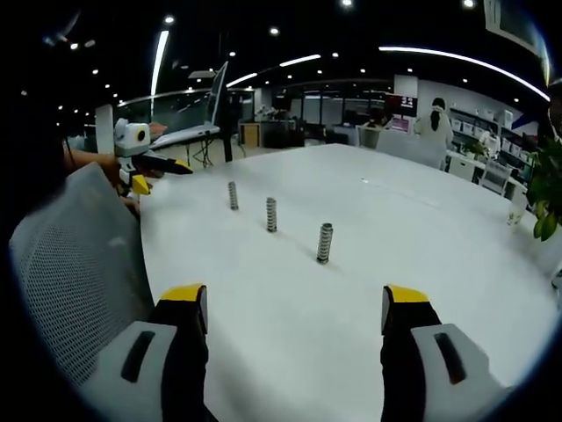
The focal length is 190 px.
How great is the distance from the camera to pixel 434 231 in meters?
0.293

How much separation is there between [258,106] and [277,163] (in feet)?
18.240

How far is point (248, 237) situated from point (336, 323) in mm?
189

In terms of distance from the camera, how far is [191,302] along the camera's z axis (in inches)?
2.54

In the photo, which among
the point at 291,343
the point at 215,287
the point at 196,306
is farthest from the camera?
the point at 215,287

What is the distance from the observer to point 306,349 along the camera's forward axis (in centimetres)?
13.5

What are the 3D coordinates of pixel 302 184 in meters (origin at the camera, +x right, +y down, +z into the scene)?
(0.041, -0.068, 0.517)

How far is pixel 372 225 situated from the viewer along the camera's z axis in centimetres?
32.3

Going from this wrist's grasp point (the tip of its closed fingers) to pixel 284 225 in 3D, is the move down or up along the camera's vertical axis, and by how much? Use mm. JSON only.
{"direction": "up", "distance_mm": 32}

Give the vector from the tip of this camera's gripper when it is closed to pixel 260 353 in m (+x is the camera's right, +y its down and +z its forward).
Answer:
(-0.029, 0.070, 0.005)

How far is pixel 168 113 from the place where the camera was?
410.9 centimetres

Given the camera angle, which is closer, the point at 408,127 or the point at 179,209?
the point at 179,209

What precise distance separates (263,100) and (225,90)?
5.517 meters

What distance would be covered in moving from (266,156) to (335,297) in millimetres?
767

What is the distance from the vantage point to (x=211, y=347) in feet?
0.427

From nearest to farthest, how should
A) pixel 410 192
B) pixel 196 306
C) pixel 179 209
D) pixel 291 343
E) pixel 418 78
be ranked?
1. pixel 196 306
2. pixel 291 343
3. pixel 179 209
4. pixel 410 192
5. pixel 418 78

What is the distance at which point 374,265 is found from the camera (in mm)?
231

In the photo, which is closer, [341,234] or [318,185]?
[341,234]

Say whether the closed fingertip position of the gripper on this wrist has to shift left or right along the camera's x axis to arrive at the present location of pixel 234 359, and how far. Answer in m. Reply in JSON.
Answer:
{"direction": "left", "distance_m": 0.053}

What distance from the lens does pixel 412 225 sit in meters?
0.316

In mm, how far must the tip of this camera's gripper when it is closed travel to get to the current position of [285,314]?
68

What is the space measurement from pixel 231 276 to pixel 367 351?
0.180 metres

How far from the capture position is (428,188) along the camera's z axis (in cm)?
51.7

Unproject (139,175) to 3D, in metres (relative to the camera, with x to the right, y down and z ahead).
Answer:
(-0.267, -0.060, 0.253)

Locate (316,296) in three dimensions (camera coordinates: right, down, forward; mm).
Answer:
(32, 99, 192)

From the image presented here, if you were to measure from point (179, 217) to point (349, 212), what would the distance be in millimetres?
356

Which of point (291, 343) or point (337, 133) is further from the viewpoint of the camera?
point (337, 133)
